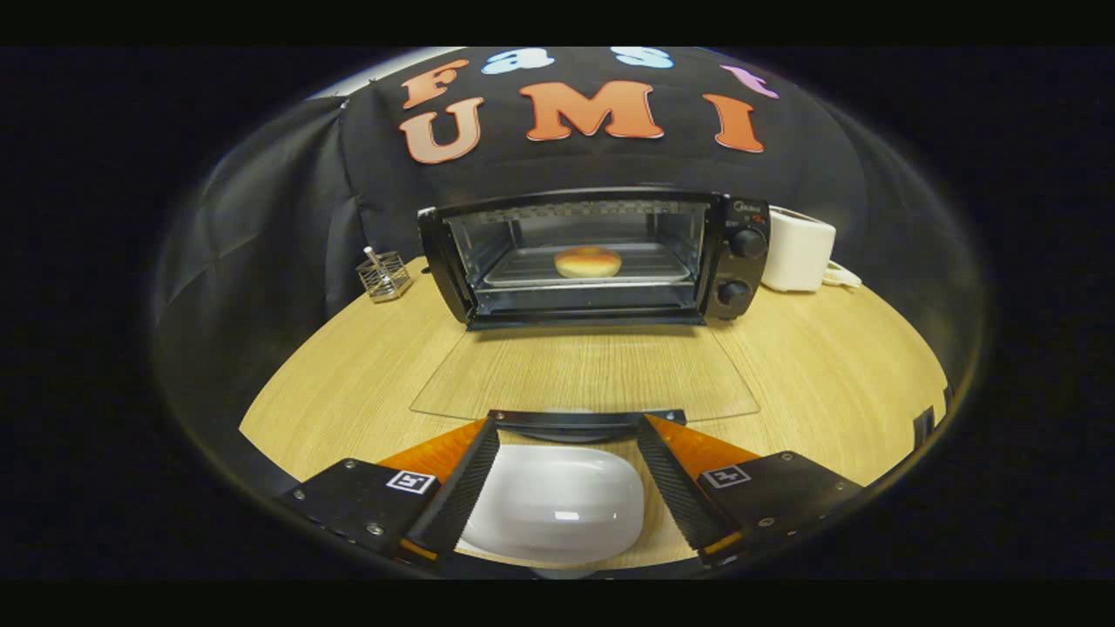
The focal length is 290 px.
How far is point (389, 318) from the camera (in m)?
0.455
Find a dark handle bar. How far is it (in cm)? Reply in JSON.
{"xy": [579, 420], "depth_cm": 19.6}
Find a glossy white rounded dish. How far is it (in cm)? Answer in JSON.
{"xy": [557, 509], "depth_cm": 16.3}
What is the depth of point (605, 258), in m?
0.323
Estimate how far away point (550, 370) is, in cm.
29.9
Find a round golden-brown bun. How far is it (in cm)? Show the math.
Position in the image: (588, 261)
Edge pixels: (553, 262), (621, 262)
Apparent size = 621 - 553 = 68 px
Actual size ≈ 8.0 cm
Depth = focal length * actual size / apparent size = 290 * 8.0 / 68 = 34.1 cm
